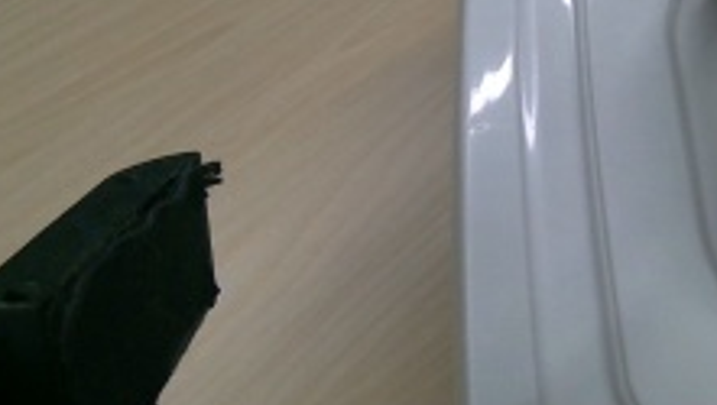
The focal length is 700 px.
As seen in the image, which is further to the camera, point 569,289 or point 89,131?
point 89,131

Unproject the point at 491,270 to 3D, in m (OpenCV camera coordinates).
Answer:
(0.034, 0.017, 0.176)

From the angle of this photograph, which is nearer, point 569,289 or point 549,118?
point 569,289

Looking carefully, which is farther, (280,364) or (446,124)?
(446,124)

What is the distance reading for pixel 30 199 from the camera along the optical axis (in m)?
0.36

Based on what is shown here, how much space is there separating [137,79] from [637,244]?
11.37 inches

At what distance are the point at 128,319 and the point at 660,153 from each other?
158mm

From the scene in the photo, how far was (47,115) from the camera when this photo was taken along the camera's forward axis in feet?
1.25

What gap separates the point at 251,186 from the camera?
345 mm

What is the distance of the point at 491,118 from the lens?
194 mm

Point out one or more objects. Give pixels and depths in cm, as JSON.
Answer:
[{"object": "box lid", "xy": [592, 170], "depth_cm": 18.8}]

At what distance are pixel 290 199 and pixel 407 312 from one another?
0.08 metres

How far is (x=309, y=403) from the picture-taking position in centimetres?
29.7

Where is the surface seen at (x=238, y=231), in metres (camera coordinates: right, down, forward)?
(-0.054, 0.013, 0.335)

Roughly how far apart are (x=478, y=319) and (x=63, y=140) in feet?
0.90

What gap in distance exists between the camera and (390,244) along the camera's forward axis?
1.058ft

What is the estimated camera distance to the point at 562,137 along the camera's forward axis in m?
0.19

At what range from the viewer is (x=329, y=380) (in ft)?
0.98
